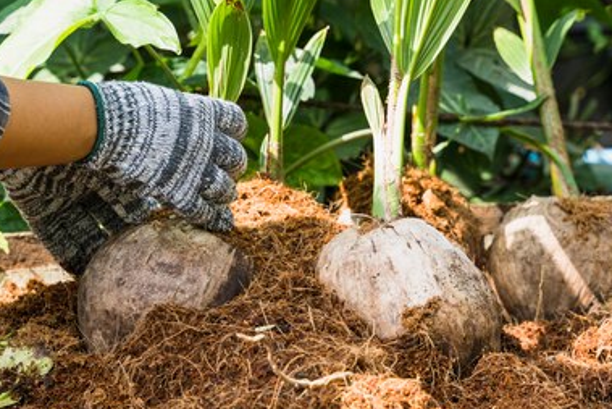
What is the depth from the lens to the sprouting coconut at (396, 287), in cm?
139.5
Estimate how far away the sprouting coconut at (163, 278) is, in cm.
144.5
